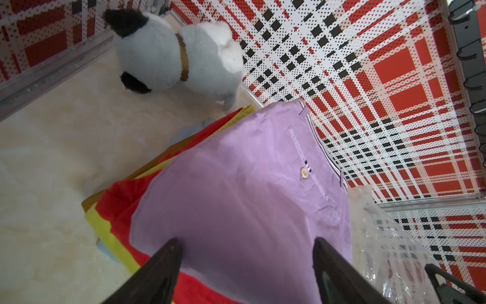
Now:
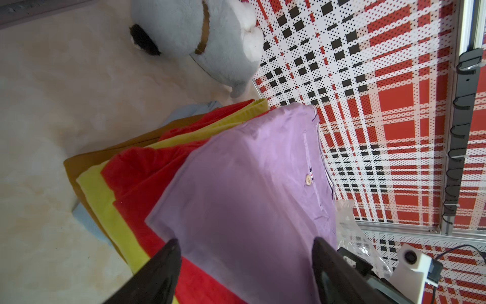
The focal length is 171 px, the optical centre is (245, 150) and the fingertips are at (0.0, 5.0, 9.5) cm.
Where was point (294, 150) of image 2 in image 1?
[279, 148]
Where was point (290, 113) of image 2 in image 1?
[264, 115]
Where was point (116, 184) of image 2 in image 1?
[108, 215]
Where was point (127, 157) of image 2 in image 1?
[112, 191]
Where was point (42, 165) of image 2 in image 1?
[67, 209]
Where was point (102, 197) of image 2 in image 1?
[104, 228]
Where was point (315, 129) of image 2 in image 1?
[304, 121]
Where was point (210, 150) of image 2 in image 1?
[168, 173]
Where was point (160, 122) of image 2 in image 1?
[160, 150]
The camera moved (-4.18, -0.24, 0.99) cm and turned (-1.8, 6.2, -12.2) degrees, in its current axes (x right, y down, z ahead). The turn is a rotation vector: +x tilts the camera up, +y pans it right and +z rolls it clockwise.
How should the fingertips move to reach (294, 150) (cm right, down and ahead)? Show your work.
Match in image 1: (279, 148)
Lens distortion: small
With the camera's turn undone = (279, 148) rotated by (1.8, -6.2, 12.2) degrees = (260, 148)
Parallax in x = 260 - 294 = -34 px
Pixels from centre = 260 - 245 = 15 px
Depth = (focal length × move right - pixels from centre × move ahead) / parallax = (171 × (-4.18) - 15 × 0.99) / (-34) = (-714.78 - 14.85) / (-34) = -729.63 / (-34) = 21.5 cm
Right of the camera = (x - centre x) × depth / focal length = (294 - 245) × 21.5 / 171 = 6.2 cm
Down from the camera = (y - centre y) × depth / focal length = (150 - 150) × 21.5 / 171 = 0.0 cm
From the fingertips = (right, down, depth) - fingertips = (6.2, 0.0, 21.5) - (0.0, 5.0, 9.5) = (6.2, -5.0, 12.0) cm
Between the fingers? no
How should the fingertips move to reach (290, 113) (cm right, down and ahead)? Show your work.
Match in image 1: (264, 115)
Lens distortion: small
With the camera's turn undone = (264, 115) rotated by (1.8, -6.2, 12.2) degrees = (253, 113)
Parallax in x = 253 - 290 = -37 px
Pixels from centre = 253 - 245 = 8 px
Depth = (focal length × move right - pixels from centre × move ahead) / parallax = (171 × (-4.18) - 8 × 0.99) / (-37) = (-714.78 - 7.92) / (-37) = -722.7 / (-37) = 19.5 cm
Right of the camera ≈ 5.1 cm
Down from the camera ≈ -3.9 cm
From the fingertips = (right, down, depth) - fingertips = (5.1, -3.9, 19.5) - (0.0, 5.0, 9.5) = (5.1, -8.9, 10.0) cm
Between the fingers? no
